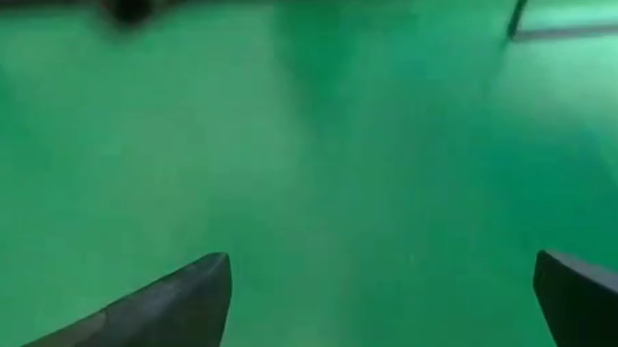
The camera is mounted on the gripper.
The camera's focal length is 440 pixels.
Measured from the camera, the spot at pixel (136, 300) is 3 in away.
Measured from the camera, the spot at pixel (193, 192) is 12 in away.
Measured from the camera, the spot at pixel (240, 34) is 16 in away.
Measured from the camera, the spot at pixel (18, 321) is 10 in away.
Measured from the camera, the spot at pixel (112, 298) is 10 in away.
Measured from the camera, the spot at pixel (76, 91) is 14 in away.
